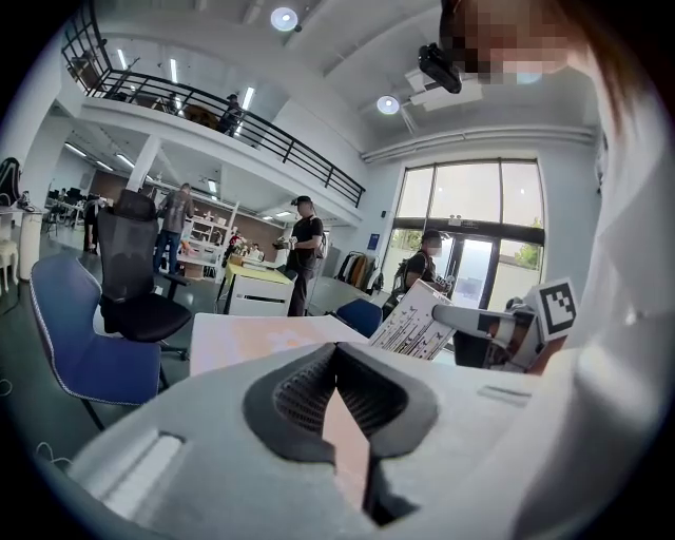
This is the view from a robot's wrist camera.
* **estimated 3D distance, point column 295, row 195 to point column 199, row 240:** 7.5 feet
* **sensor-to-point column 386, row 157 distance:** 13.9 feet
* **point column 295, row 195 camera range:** 11.6 feet
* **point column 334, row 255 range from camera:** 16.7 feet
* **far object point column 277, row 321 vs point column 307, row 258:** point column 307, row 258
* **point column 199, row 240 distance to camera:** 8.1 feet
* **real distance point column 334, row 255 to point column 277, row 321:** 14.6 feet
